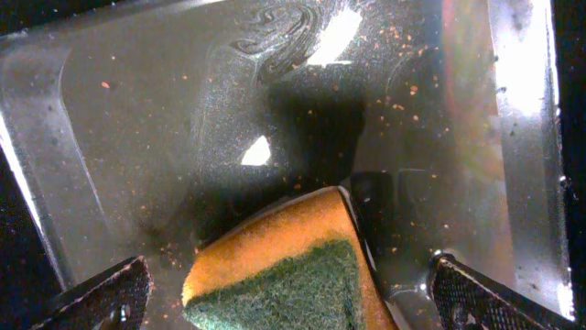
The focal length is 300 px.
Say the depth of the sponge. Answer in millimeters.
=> The camera is 79 mm from the sponge.
